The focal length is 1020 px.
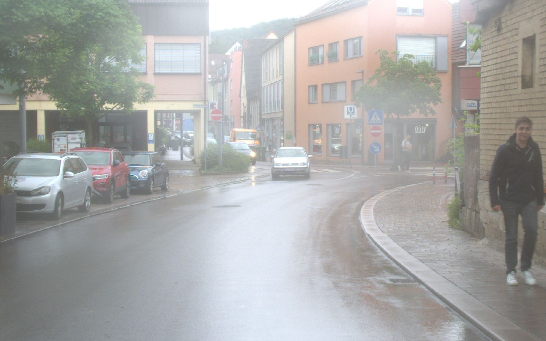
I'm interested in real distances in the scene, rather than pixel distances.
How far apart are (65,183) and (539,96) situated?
12735 millimetres

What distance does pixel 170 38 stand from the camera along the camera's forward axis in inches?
2028

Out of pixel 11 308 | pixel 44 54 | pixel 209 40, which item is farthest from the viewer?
pixel 209 40

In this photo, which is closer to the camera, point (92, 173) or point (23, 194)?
point (23, 194)

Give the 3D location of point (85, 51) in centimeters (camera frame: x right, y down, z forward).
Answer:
(-415, -262, 2237)

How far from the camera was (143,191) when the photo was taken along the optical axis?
34837 mm

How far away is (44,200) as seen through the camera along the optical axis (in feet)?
72.4

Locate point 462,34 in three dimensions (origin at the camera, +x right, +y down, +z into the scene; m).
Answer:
(13.50, -9.67, 72.61)

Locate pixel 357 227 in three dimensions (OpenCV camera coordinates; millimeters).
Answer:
(4775, 3198, 57682)

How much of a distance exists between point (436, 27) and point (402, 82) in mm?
14887

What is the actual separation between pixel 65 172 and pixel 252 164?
27685 millimetres

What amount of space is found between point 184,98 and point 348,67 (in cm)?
2140

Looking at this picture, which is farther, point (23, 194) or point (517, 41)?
point (23, 194)

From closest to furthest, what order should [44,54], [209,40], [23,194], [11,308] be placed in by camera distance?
[11,308] < [23,194] < [44,54] < [209,40]

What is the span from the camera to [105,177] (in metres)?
28.3

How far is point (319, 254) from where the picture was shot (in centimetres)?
1527

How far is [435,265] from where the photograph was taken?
514 inches

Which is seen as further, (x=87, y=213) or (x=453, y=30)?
(x=453, y=30)

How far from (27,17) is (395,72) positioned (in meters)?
40.1

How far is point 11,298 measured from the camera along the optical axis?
10.9m

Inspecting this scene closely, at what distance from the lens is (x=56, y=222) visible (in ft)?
73.6

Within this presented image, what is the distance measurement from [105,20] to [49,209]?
586 centimetres

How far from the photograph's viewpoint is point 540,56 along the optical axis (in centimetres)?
1316
